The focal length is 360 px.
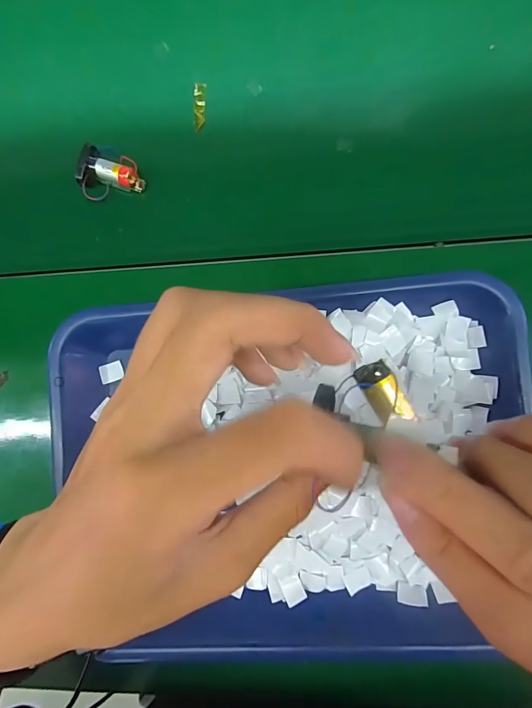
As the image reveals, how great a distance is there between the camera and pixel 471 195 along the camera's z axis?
0.38 m

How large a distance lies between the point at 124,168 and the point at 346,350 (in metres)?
0.26

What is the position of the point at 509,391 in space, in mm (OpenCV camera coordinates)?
(166, 25, 244)

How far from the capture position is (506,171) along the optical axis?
35.4cm

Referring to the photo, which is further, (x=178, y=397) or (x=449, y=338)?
(x=449, y=338)

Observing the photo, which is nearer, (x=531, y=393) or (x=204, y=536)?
(x=204, y=536)

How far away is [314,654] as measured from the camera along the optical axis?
247 millimetres

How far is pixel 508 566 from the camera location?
0.324ft

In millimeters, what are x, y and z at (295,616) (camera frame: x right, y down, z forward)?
(21, 190, 260)

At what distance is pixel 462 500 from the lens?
105mm

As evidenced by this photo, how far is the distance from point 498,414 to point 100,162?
35.5 cm

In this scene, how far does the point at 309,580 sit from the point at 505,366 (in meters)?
0.21

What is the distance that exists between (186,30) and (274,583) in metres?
0.45

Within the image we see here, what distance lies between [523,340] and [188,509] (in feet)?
0.81

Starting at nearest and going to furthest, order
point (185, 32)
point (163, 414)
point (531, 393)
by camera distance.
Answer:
point (163, 414), point (531, 393), point (185, 32)

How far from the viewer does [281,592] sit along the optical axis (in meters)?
0.27

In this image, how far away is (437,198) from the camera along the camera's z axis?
403 mm

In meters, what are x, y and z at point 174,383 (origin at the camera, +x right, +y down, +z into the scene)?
(-0.026, 0.009, 0.102)

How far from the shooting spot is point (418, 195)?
1.351ft

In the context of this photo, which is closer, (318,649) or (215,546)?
(215,546)

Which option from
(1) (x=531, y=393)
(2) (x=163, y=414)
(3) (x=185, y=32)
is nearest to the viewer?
(2) (x=163, y=414)

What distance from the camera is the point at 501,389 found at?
247 millimetres

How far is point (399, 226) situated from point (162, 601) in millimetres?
439
